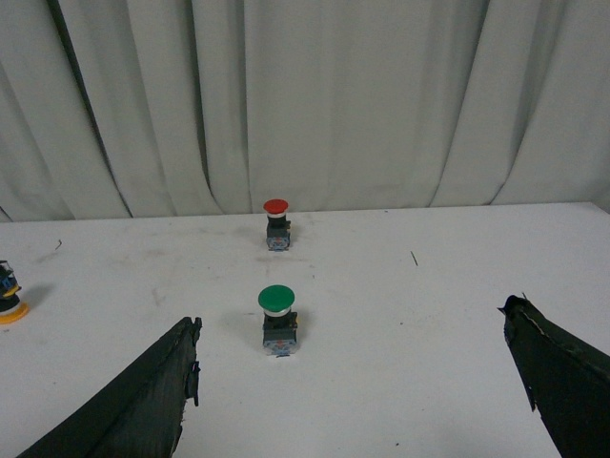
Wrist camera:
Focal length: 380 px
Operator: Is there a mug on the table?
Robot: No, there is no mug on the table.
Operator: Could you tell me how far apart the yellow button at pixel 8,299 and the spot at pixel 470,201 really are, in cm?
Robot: approx. 73.7 centimetres
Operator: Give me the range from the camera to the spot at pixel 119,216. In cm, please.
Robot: approx. 70.9 centimetres
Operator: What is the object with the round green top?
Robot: It looks like a push button with a dark base.
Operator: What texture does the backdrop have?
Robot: Soft vertical folds
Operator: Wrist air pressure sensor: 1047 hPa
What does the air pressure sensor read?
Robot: The air pressure sensor reads 1047 hPa.
